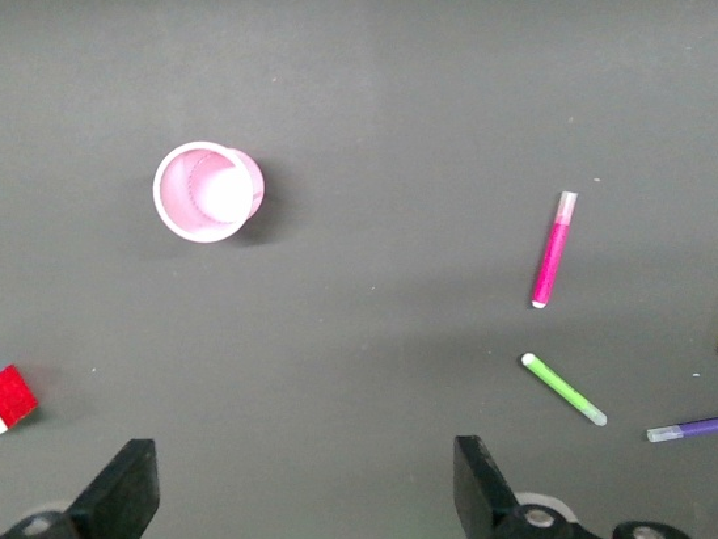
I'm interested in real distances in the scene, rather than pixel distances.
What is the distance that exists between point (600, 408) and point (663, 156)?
0.987 ft

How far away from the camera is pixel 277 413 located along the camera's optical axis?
2.001 feet

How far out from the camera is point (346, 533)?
648 mm

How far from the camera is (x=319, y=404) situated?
0.609 m

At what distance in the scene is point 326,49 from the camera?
0.529 metres

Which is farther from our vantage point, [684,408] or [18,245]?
[684,408]

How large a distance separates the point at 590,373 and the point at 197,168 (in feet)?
1.676

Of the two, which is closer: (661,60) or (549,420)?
(661,60)

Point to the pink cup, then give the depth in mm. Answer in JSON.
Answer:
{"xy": [210, 190], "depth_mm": 546}

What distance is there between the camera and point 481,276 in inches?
23.03

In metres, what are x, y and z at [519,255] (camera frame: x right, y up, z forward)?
(0.181, 0.016, 0.582)

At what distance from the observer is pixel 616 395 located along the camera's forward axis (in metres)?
0.622

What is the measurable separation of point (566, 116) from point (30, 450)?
2.437ft

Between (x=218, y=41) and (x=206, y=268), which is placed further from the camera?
(x=206, y=268)

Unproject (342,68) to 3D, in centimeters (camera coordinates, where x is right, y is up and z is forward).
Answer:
(-1.7, 21.0, 53.4)

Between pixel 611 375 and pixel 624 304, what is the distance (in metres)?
0.088

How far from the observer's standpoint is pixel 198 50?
0.524 meters

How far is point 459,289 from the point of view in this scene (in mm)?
587
